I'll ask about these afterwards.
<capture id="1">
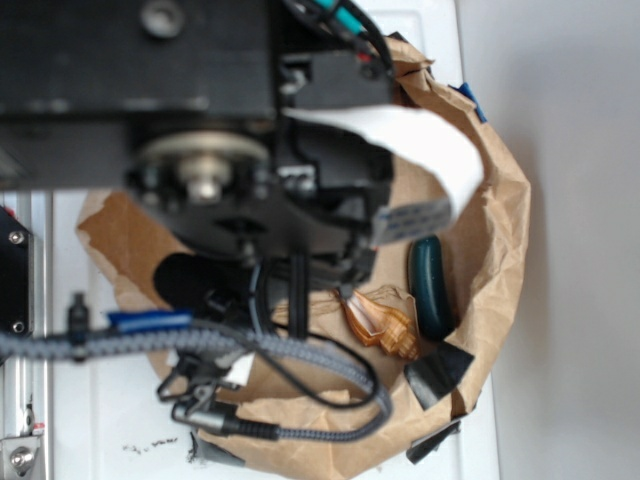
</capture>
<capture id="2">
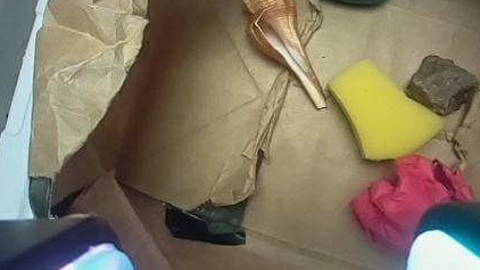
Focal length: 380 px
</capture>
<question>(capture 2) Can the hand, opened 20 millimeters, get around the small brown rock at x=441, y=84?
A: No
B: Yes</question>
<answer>A</answer>
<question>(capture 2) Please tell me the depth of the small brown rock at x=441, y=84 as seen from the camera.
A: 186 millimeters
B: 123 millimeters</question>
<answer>A</answer>
